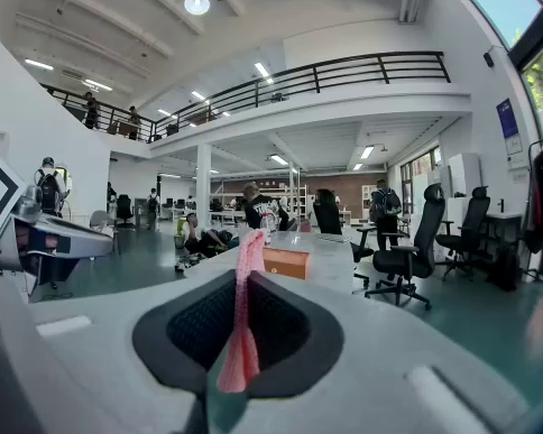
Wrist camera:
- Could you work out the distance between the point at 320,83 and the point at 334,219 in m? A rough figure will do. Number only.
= 2.7
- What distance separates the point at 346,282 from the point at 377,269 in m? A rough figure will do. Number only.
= 1.2
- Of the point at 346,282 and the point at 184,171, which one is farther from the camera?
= point at 184,171
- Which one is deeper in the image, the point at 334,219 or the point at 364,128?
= point at 364,128
